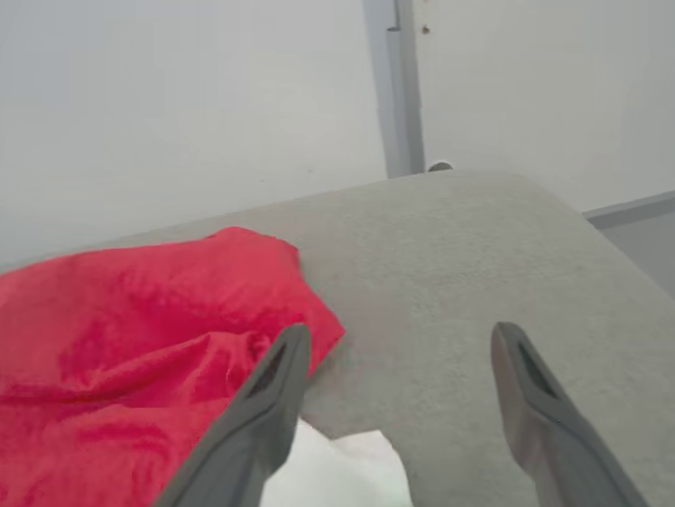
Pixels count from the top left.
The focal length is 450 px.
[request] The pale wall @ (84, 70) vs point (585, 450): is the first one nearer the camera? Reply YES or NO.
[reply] NO
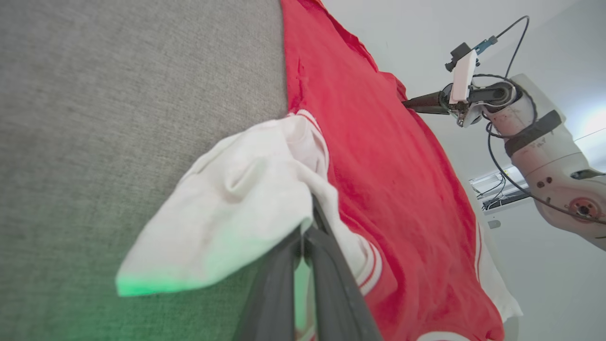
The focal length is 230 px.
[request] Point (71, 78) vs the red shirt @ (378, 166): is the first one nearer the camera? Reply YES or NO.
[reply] YES
